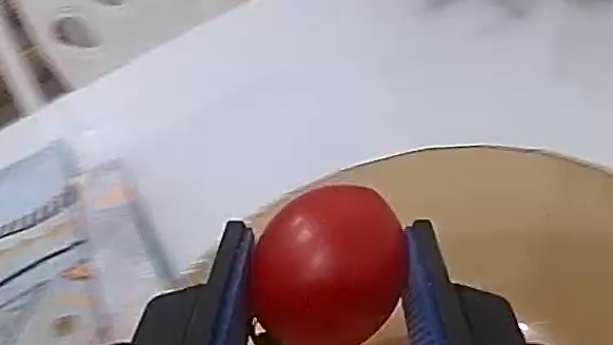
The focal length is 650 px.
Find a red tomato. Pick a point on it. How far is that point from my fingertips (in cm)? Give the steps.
Where the fingertips would meet: at (330, 260), depth: about 12.9 cm
Red tomato: at (325, 276), depth: about 10.6 cm
Forward = object depth - fingertip depth = 10.6 - 12.9 = -2.3 cm
Right of the fingertips: about -0.1 cm
Down from the fingertips: about -0.4 cm
Total distance = sqrt(forward^2 + right^2 + down^2) = sqrt((-2.3)^2 + (-0.1)^2 + (-0.4)^2) = 2.3 cm
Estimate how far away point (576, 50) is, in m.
0.50
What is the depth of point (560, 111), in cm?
44.5
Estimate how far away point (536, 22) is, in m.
0.54
